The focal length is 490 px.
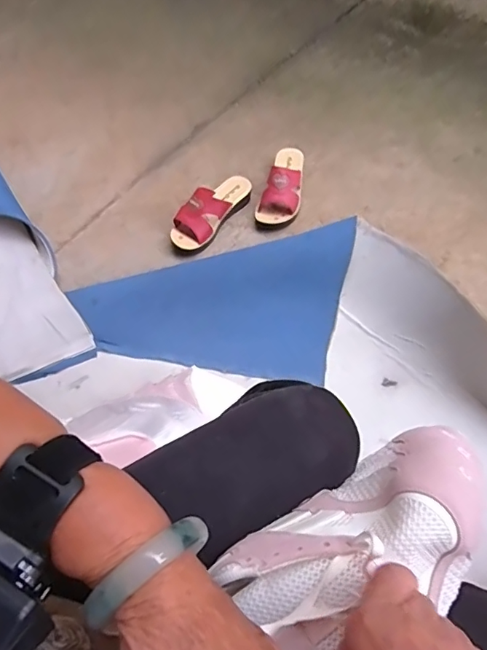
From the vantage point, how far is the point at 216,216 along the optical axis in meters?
1.043

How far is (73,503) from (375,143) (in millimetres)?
1148

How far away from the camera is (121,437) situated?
0.589m

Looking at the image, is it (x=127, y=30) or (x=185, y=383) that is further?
(x=127, y=30)

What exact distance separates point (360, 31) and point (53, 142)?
2.898 feet

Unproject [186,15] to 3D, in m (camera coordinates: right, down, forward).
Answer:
(-0.167, -0.896, 1.508)

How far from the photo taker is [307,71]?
1.335 metres

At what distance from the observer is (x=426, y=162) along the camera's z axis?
1.132 meters

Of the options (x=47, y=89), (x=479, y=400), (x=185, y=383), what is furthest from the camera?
(x=47, y=89)

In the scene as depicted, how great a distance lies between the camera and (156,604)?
0.629 ft

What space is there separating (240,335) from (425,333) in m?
0.333

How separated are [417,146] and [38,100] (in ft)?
3.164

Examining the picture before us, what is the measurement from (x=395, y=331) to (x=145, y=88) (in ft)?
2.956

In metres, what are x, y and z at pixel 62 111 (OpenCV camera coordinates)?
(-0.465, -0.541, 1.298)

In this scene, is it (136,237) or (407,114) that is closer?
(136,237)

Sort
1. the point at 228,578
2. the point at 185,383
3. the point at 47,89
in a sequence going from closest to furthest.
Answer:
1. the point at 228,578
2. the point at 185,383
3. the point at 47,89

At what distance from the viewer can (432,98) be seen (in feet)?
4.092

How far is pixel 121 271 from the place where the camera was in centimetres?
100.7

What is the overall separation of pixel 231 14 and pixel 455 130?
0.757m

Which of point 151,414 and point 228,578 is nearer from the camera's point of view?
point 228,578

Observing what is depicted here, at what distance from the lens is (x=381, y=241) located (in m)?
0.931

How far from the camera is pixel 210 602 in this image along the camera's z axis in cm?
20.3

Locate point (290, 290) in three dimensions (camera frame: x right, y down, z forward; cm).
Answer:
(9.0, -6.4, 95.0)
